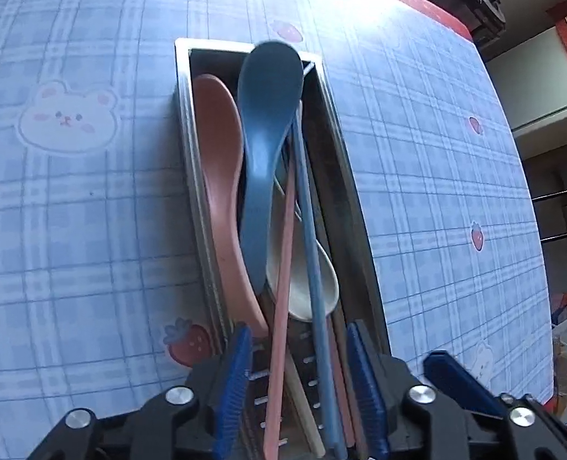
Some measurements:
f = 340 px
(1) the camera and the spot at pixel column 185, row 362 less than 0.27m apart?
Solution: Yep.
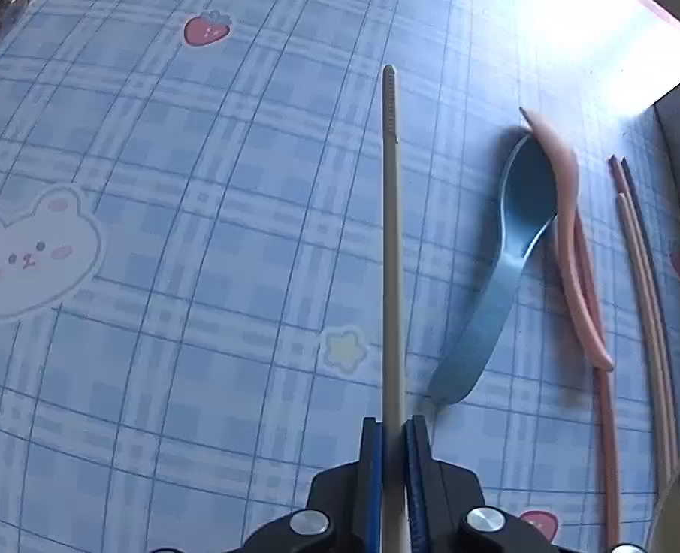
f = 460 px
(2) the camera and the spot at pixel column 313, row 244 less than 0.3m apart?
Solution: Yep.
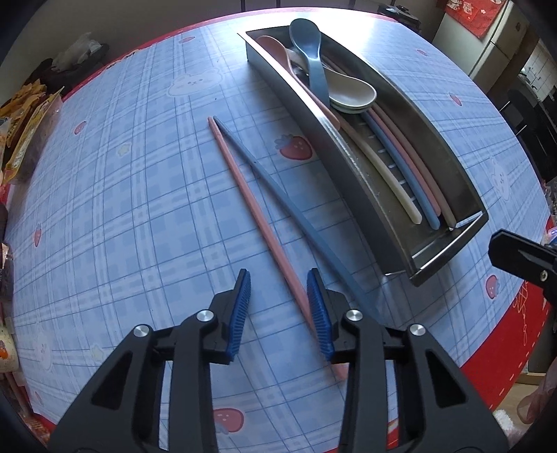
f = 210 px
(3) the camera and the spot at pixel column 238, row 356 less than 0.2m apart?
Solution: Yep.
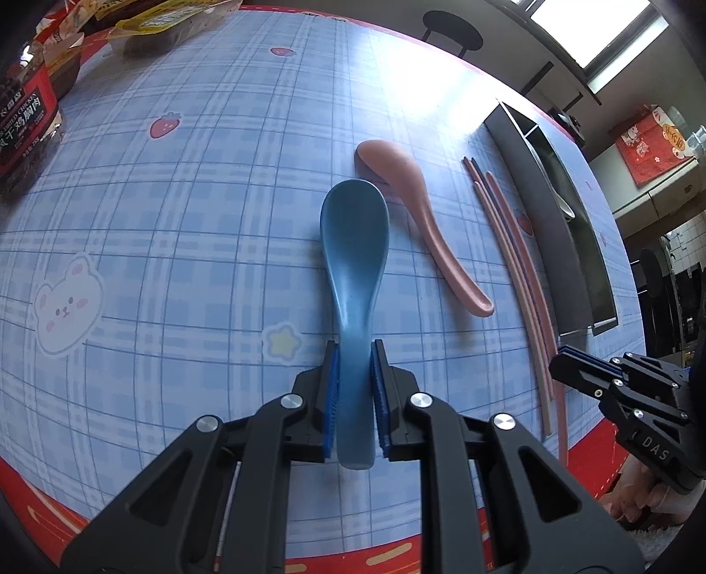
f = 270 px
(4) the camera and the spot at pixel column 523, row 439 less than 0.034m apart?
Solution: Nope.
